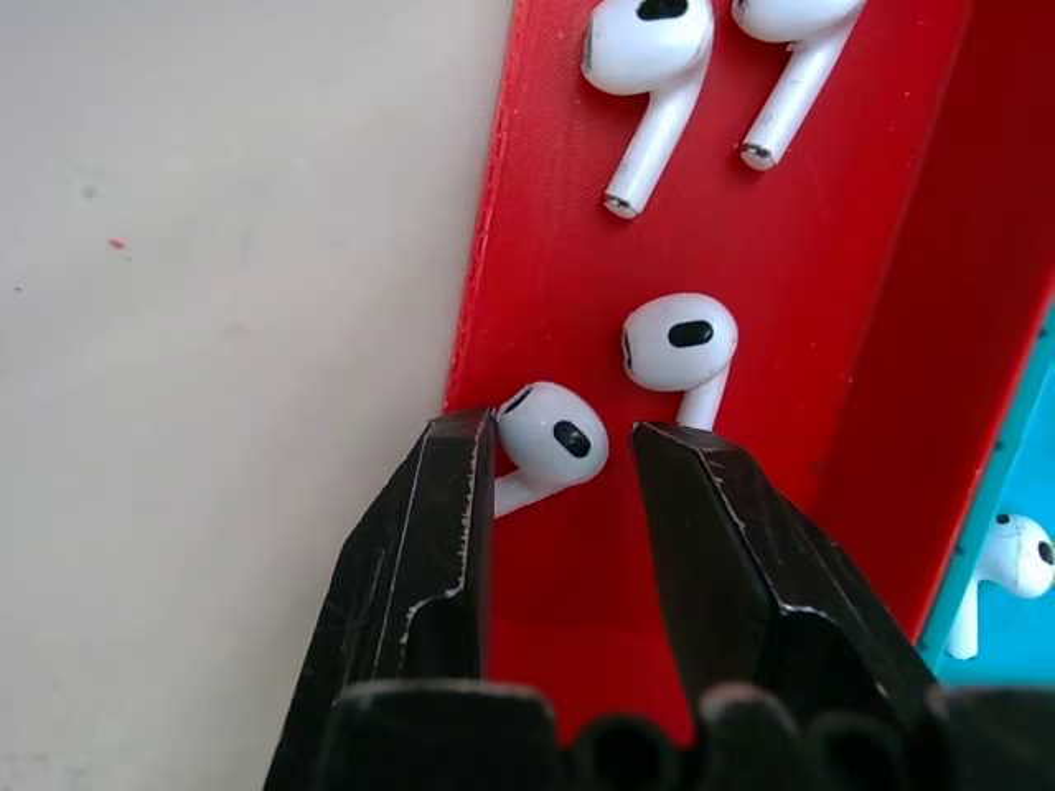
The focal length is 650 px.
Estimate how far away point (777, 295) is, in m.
0.11
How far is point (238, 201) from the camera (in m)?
0.10
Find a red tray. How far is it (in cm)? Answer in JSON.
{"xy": [890, 280], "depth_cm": 11.1}
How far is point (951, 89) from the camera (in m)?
0.10
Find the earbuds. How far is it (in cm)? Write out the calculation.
Location: (553, 435)
Edge pixels: (518, 392), (558, 491)
Apparent span = √((558 − 518)² + (491 − 392)²) = 107 px
True span ≈ 1.7 cm
Depth = focal length × true span / apparent span = 650 × 1.7 / 107 = 10.3 cm
